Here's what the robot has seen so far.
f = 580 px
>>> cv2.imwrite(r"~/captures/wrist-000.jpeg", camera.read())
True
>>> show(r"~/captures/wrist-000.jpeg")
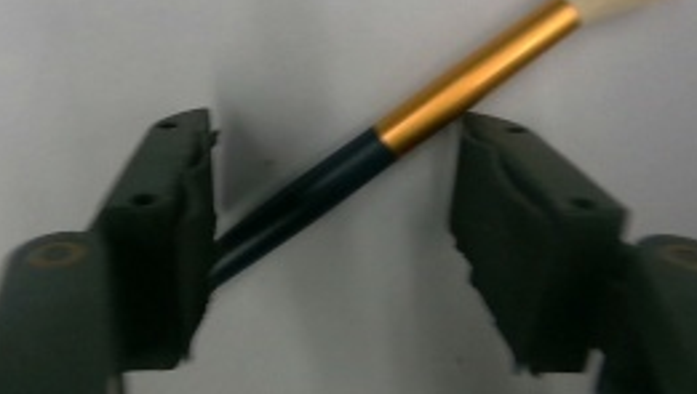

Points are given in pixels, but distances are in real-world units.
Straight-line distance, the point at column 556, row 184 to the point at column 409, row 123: 31 mm.
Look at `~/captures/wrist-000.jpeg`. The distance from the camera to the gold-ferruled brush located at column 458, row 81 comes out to 98 mm.
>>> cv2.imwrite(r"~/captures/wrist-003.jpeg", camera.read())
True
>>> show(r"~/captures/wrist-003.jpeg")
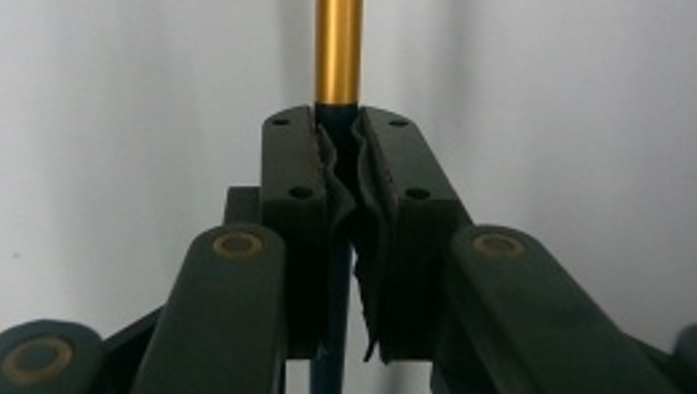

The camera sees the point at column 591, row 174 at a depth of 140 mm.
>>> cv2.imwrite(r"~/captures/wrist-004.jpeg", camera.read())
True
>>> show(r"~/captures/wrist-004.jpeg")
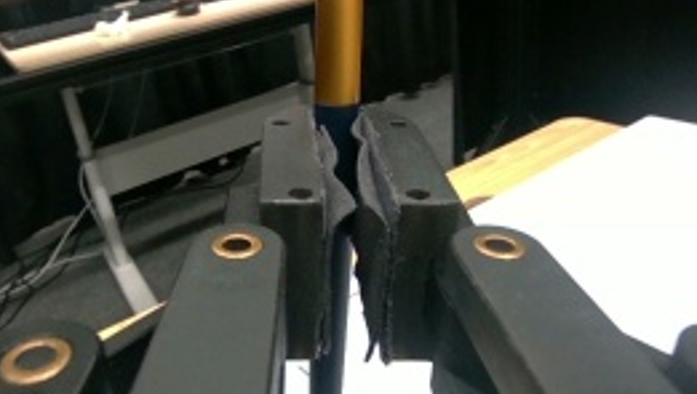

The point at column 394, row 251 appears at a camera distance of 85 mm.
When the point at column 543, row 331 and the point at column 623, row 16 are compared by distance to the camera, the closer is the point at column 543, row 331.
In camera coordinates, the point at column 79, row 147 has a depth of 1545 mm.
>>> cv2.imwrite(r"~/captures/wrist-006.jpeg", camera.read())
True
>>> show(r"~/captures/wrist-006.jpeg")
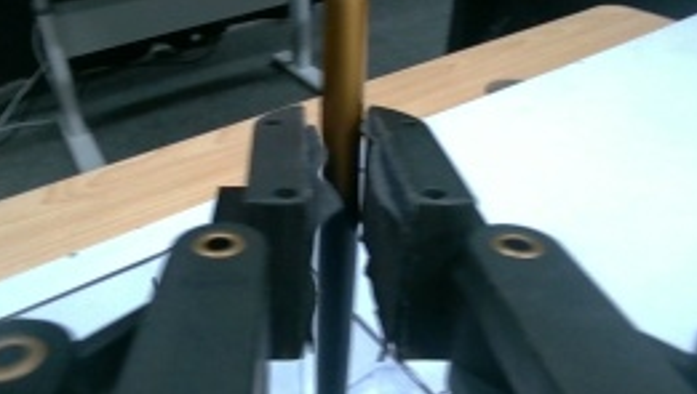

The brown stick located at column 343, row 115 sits 108 mm from the camera.
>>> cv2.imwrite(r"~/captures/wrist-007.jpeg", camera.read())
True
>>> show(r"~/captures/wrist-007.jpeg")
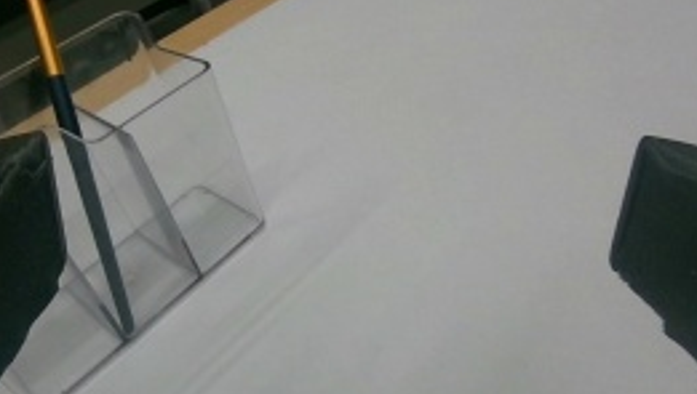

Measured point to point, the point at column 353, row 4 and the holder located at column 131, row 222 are 295 mm apart.
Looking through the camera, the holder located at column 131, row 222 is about 214 mm away.
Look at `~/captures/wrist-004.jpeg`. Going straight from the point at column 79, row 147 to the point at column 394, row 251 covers 1650 mm.
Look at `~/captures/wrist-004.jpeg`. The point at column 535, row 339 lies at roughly 63 mm from the camera.
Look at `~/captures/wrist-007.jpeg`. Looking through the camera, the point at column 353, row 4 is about 447 mm away.
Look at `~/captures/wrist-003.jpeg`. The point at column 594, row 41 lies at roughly 132 mm from the camera.
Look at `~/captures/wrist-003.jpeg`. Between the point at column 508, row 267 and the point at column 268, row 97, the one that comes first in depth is the point at column 508, row 267.
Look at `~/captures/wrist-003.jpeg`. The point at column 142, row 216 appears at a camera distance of 151 mm.
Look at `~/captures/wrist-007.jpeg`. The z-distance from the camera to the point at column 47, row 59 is 218 mm.
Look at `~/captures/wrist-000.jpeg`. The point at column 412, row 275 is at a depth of 112 mm.
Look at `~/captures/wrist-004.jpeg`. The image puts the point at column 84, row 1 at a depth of 1583 mm.
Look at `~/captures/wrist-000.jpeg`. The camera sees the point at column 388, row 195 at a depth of 107 mm.
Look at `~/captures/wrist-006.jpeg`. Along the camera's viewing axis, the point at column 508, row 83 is 484 mm out.
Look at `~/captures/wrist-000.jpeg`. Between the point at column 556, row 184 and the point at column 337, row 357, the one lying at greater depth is the point at column 337, row 357.
